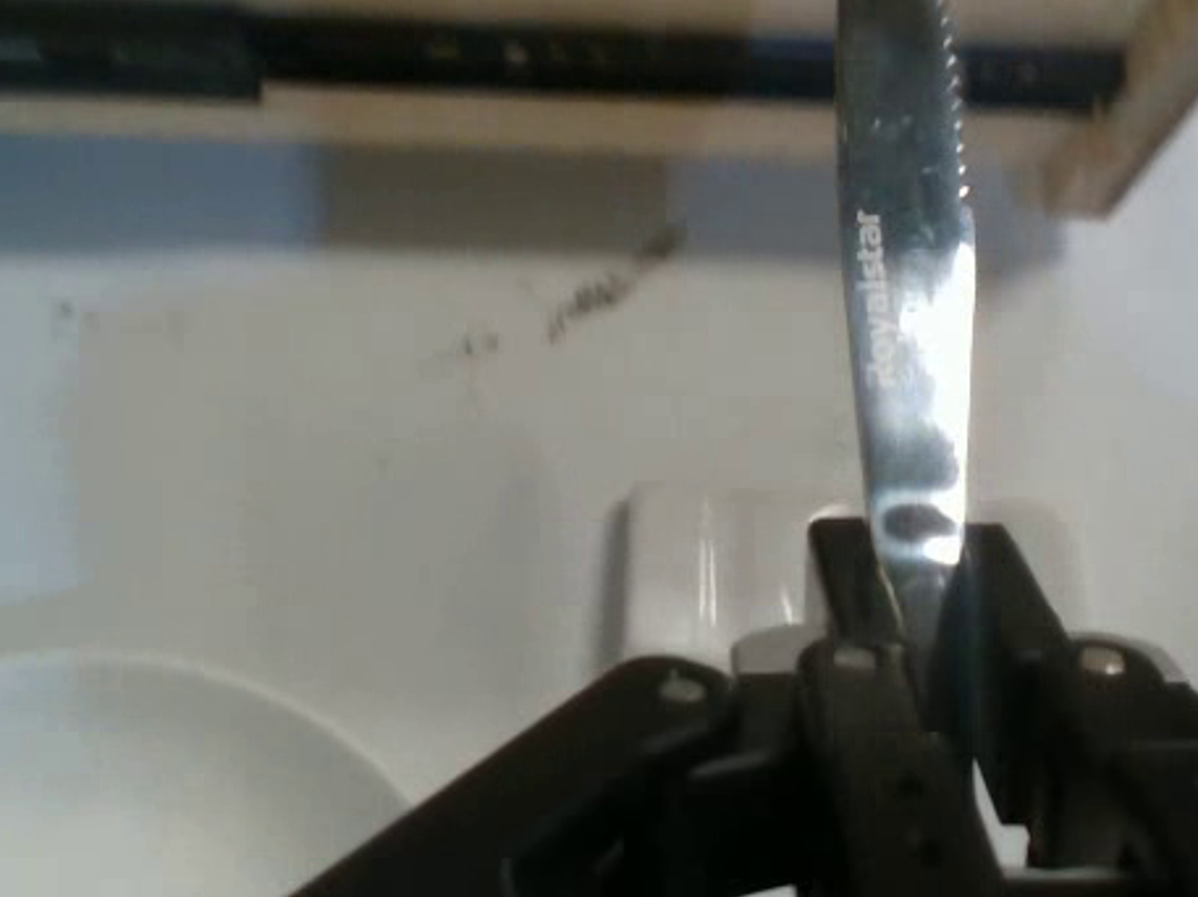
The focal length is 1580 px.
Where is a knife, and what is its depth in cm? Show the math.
Position in the image: (903, 224)
Opposite edges: (841, 209), (969, 201)
Size in pixels = √((969 - 841)² + (209 - 201)²) = 128 px
Real size ≈ 1.4 cm
Depth = focal length · real size / size in pixels = 1580 · 1.4 / 128 = 17.3 cm
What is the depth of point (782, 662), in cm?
15.1
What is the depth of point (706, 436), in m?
0.38
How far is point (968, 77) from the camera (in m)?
0.34
